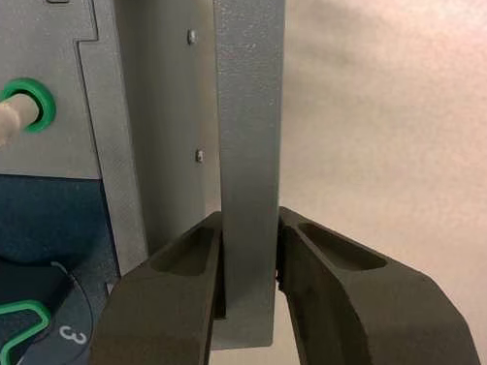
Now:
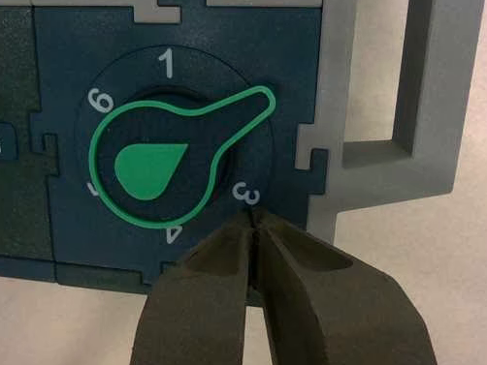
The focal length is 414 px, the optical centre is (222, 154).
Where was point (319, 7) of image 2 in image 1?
[99, 179]
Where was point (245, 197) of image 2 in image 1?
[73, 337]
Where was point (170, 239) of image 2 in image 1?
hidden
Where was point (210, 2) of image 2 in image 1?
out of view
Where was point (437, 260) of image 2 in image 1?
hidden
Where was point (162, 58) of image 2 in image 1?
out of view
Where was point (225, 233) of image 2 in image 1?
on the gripper
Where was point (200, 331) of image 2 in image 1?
on the gripper
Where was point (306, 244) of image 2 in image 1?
on the gripper
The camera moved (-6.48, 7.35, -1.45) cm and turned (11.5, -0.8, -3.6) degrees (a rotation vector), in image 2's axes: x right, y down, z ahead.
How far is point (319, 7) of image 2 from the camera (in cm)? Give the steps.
Match in image 1: (99, 179)
Lens distortion: small
Without the rotation = (99, 179) rotated by (-11.5, 0.8, 3.6) degrees = (98, 256)
Shift in y = 256 - 7 = 249 px
Pixels from centre = 256 - 154 = 102 px
Depth = (focal length * move down - pixels from centre * move ahead) / shift = (414 * 7.35 - 102 * (-1.45)) / 249 = (3042.9 - (-147.9)) / 249 = 3190.8 / 249 = 12.8 cm
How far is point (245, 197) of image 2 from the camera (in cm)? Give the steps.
Match in image 1: (73, 337)
Lens distortion: small
Without the rotation = (73, 337) rotated by (-11.5, 0.8, 3.6) degrees = (47, 435)
Shift in y = 435 - 197 = 238 px
Pixels from centre = 435 - 154 = 281 px
Depth = (focal length * move down - pixels from centre * move ahead) / shift = (414 * 7.35 - 281 * (-1.45)) / 238 = (3042.9 - (-407.45)) / 238 = 3450.35 / 238 = 14.5 cm
